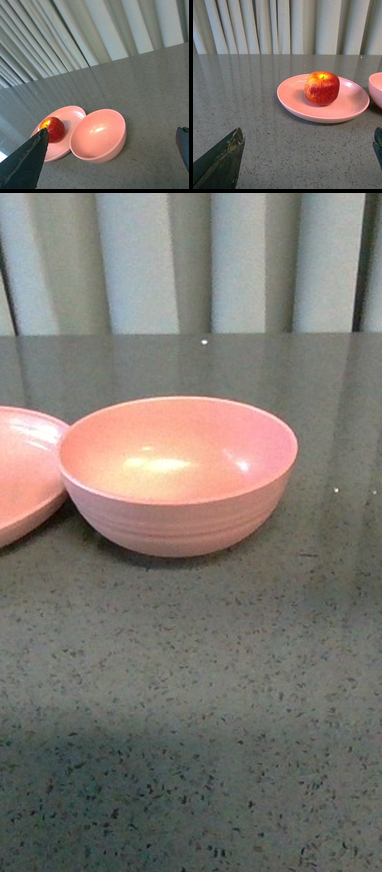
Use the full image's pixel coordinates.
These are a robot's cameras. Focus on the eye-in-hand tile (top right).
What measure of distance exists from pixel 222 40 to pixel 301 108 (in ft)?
1.814

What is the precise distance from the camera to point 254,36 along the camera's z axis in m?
0.683

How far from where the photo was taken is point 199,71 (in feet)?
1.765

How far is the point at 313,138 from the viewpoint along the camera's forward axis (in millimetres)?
255

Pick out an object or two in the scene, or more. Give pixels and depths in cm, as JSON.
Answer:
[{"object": "plate", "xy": [292, 98], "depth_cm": 35.5}, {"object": "apple", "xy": [321, 88], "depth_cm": 29.2}]

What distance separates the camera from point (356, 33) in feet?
2.185

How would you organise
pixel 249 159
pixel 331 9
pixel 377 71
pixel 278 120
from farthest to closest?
pixel 331 9, pixel 377 71, pixel 278 120, pixel 249 159

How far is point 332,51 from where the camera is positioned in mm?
718

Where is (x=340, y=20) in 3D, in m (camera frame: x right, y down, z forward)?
(0.223, -0.314, 0.660)

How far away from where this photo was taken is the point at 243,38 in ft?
2.256

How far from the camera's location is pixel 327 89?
0.293m

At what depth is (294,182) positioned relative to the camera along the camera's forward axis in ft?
0.622

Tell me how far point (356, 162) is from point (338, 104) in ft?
0.467

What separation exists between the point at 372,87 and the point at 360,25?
18.14 inches

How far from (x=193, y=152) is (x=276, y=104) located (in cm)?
17.4

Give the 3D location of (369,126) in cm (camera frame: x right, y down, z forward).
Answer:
(14.9, 5.9, 27.9)

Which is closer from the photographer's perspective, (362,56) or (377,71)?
(377,71)

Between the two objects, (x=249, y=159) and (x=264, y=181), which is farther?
(x=249, y=159)
